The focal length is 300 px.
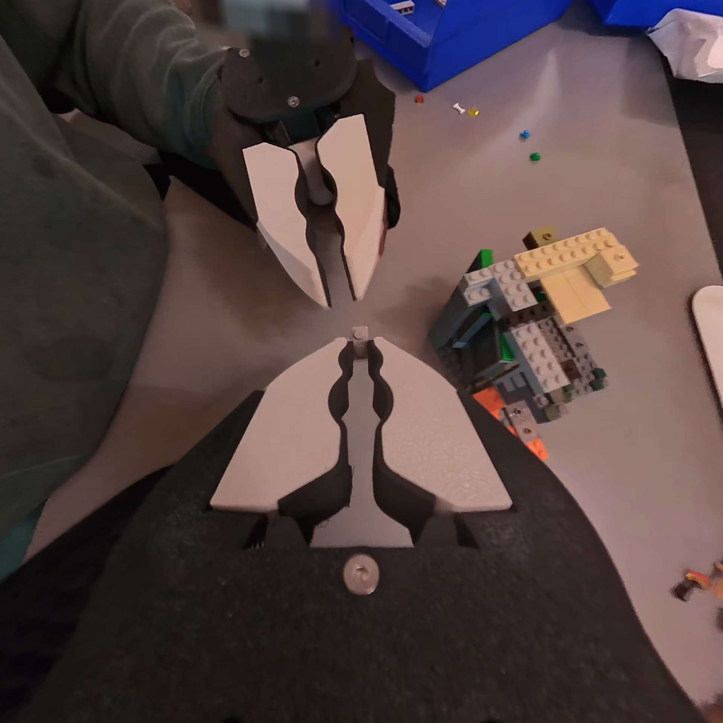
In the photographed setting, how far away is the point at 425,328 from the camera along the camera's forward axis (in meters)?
0.27

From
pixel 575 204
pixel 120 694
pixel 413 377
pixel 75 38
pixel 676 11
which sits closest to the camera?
pixel 120 694

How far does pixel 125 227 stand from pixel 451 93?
1.270 ft

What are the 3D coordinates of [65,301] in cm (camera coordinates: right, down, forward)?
(-19.1, -3.9, 19.6)

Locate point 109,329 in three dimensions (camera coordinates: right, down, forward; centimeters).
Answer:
(-18.4, -2.3, 22.1)

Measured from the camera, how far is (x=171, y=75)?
0.24 metres

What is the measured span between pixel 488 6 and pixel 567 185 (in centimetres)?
20.0

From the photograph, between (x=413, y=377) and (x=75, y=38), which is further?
(x=75, y=38)

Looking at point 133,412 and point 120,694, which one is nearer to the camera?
point 120,694

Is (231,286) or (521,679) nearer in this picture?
(521,679)

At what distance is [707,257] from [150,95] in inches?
21.29

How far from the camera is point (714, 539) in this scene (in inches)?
9.02

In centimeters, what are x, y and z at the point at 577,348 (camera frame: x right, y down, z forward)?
(18.7, -1.1, 26.3)

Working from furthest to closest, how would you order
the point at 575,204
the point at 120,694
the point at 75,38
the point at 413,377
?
the point at 575,204, the point at 75,38, the point at 413,377, the point at 120,694

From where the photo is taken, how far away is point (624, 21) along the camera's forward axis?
39.2 centimetres

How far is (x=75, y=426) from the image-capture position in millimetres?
204

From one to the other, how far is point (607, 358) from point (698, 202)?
0.23m

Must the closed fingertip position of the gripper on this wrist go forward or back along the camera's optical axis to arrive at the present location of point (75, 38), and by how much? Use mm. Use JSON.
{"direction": "forward", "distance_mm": 95}

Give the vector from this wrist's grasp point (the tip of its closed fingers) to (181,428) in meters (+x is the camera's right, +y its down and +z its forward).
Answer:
(-0.141, 0.061, 0.093)

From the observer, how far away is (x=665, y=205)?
1.069 ft

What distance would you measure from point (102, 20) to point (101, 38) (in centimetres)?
1.2

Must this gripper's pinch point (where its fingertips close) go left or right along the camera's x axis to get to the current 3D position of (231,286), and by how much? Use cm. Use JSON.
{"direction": "left", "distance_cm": 11.8}

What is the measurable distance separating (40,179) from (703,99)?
2.251 ft

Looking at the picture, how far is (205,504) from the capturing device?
64 millimetres

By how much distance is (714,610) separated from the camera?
215 mm

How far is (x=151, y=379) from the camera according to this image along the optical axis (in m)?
0.25

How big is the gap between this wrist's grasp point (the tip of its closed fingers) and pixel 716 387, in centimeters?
33.5
